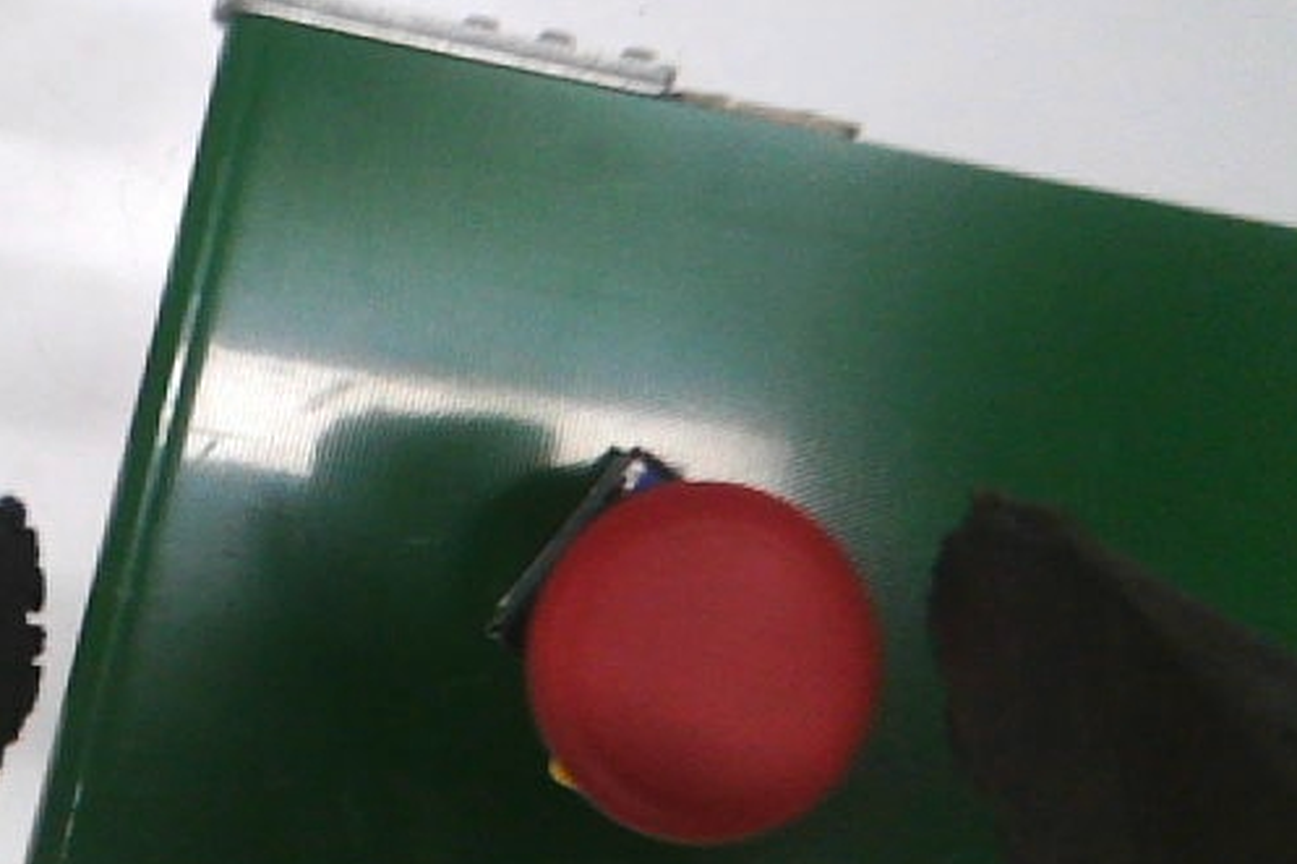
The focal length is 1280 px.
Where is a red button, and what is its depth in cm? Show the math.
Location: (705, 640)
Opposite edges: (578, 538), (829, 789)
Span in the image = √((829 − 578)² + (789 − 538)²) = 355 px
Actual span ≈ 3.8 cm
Distance from the camera = focal length × actual span / span in the image = 1280 × 3.8 / 355 = 13.7 cm
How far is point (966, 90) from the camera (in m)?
0.29
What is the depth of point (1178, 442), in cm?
21.4
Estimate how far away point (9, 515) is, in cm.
10.8
